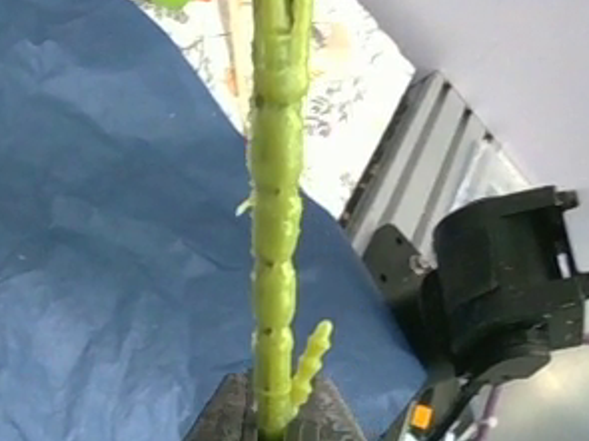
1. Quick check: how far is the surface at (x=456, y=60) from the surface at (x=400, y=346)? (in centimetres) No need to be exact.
36cm
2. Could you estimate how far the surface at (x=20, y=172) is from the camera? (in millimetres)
408mm
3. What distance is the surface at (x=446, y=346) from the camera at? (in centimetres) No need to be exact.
46cm
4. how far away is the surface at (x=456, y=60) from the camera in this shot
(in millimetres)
742mm
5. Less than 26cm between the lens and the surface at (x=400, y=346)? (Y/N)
N
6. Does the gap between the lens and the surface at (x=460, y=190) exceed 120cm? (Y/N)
N
